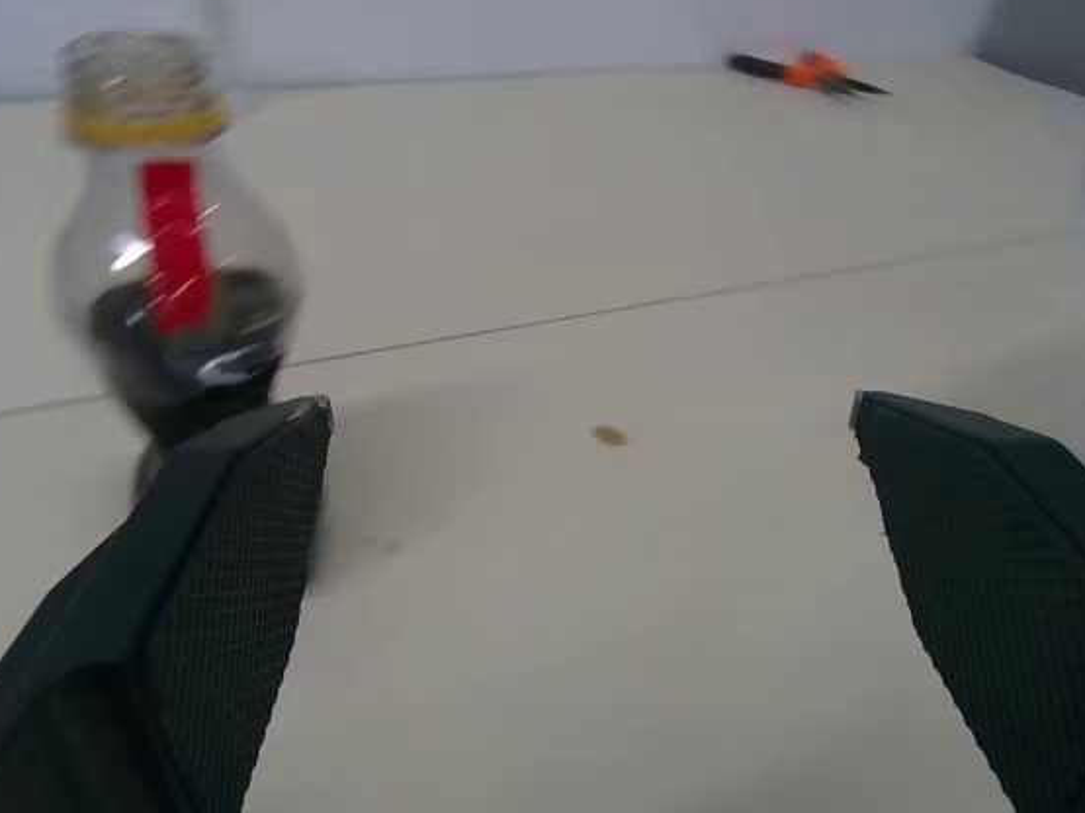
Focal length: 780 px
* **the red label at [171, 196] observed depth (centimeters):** 17.1
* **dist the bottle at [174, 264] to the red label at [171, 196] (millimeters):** 15
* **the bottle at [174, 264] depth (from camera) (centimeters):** 17.3
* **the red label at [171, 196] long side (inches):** 1.5
